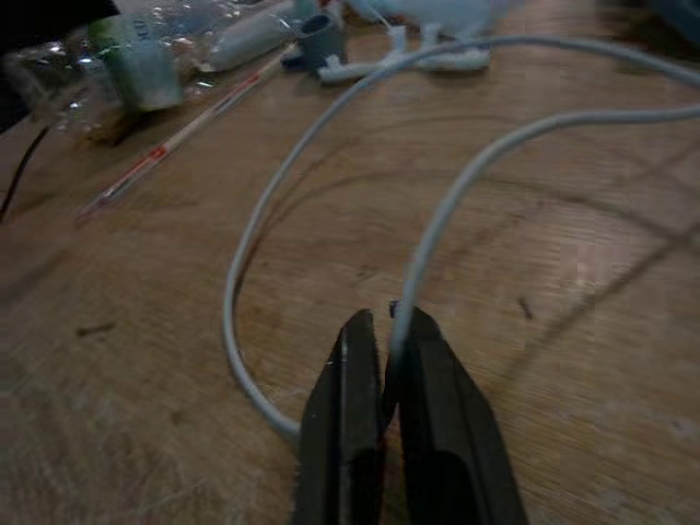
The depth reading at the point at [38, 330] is 200mm.
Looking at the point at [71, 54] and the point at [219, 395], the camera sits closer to the point at [219, 395].
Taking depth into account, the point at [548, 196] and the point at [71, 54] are 290mm apart.
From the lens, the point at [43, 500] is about 141mm away.
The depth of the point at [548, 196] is 167mm.
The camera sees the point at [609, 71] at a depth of 209mm.
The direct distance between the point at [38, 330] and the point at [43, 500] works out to 85mm.
